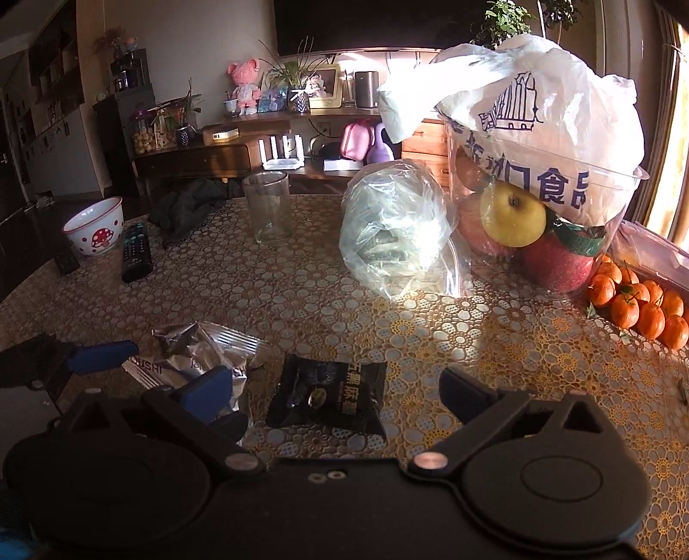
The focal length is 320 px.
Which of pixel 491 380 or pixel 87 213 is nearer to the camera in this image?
pixel 491 380

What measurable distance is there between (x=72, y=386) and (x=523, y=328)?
40.9 centimetres

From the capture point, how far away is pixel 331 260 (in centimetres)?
33.9

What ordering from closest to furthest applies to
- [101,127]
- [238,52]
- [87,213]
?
[87,213] → [238,52] → [101,127]

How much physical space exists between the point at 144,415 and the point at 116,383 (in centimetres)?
20.2

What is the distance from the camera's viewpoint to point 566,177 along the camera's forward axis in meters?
0.19

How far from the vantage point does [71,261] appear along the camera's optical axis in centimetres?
37.3

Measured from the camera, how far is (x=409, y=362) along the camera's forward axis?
22.8cm

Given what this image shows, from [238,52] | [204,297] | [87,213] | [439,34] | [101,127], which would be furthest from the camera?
[101,127]

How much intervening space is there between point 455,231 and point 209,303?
0.25 meters

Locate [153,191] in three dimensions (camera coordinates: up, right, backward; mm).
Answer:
(784, -1415, -2082)

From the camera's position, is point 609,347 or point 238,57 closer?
point 609,347

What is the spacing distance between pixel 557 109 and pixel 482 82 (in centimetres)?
6.0

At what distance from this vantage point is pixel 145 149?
6.195 ft

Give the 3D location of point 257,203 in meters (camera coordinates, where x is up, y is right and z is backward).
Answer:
(0.103, -0.093, -0.349)

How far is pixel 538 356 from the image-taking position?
0.22 metres

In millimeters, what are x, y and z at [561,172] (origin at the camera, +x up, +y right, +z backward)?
(91, 168, -186)

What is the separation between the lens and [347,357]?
0.771 ft

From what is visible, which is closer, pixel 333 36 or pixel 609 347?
pixel 609 347

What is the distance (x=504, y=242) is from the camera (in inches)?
10.45

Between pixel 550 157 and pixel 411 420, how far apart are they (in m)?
0.21

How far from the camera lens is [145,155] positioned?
6.155ft

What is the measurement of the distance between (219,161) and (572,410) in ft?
6.52
